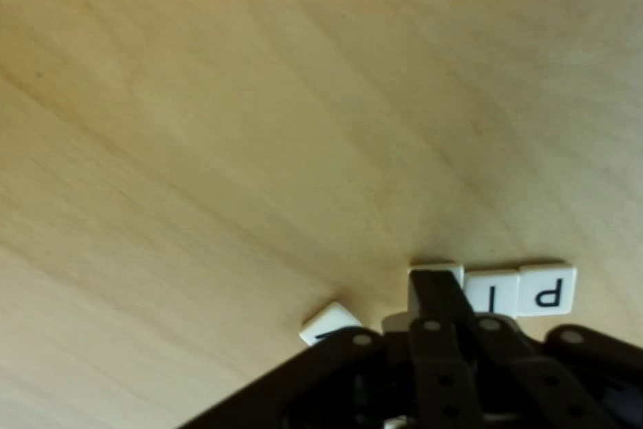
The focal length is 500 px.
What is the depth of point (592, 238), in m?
0.167
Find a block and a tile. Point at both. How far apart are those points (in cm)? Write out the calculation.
Block: pixel (546, 292), depth ≈ 17.2 cm
Tile: pixel (333, 315), depth ≈ 17.8 cm
Difference in the image plane ≈ 7.4 cm
Depth difference = 17.8 - 17.2 = 0.6 cm
Straight-line distance = √(difference in the image plane² + depth difference²) = √(7.4² + 0.6²) = 7.4 cm
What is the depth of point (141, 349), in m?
0.189
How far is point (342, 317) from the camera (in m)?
0.178
